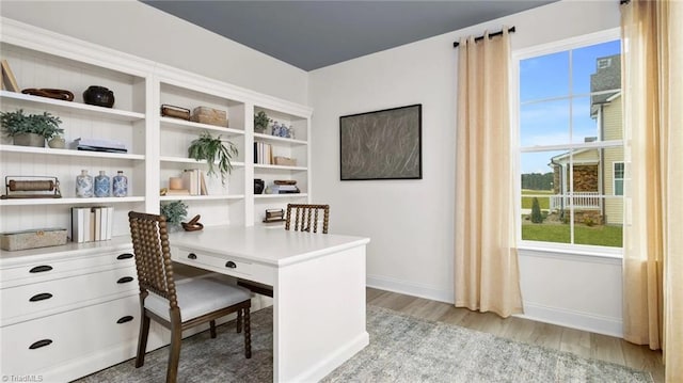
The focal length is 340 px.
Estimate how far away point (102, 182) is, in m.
2.423
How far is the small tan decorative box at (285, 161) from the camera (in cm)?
401.6
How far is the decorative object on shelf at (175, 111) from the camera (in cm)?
290.5
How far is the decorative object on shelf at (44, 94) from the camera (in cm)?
218.2
